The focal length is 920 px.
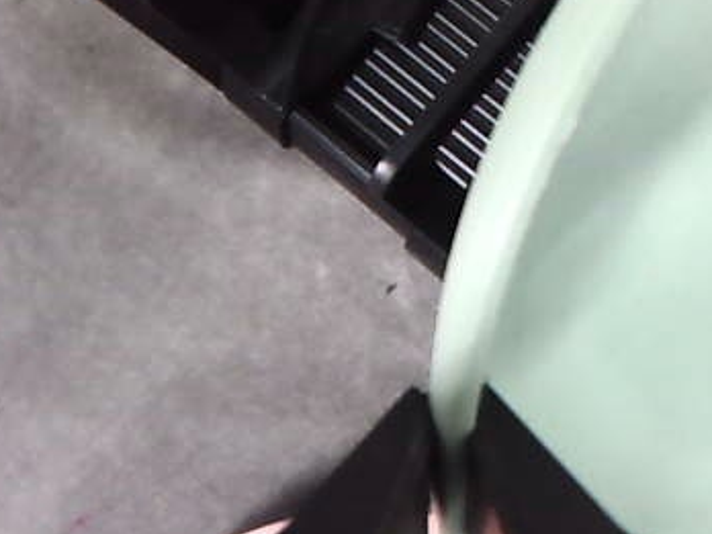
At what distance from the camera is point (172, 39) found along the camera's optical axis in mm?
207

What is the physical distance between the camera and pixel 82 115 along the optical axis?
11.10 inches

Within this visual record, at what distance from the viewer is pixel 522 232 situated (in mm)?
101

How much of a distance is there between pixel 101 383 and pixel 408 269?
0.094 m

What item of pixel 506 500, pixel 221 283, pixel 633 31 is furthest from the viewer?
pixel 221 283

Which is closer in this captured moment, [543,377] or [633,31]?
[633,31]

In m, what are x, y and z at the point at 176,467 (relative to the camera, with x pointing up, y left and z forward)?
(-0.056, 0.050, 0.272)

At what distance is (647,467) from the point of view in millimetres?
168

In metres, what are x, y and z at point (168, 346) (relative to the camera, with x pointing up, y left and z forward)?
(-0.023, 0.053, 0.274)

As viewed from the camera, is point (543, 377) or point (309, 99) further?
point (309, 99)

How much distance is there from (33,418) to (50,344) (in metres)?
0.021

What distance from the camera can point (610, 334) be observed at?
152 mm

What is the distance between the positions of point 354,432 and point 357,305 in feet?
0.115

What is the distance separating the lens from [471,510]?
0.365ft

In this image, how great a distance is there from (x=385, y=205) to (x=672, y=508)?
96 millimetres

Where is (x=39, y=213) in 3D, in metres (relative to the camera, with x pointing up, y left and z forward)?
(0.016, 0.093, 0.283)

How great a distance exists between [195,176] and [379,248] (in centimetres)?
5.9

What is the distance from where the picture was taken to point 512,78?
22.7cm

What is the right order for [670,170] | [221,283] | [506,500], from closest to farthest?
[506,500] < [670,170] < [221,283]

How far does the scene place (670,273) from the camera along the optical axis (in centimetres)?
15.2

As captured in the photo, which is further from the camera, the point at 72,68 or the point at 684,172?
the point at 72,68

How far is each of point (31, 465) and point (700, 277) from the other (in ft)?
0.667

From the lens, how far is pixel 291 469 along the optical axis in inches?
10.48
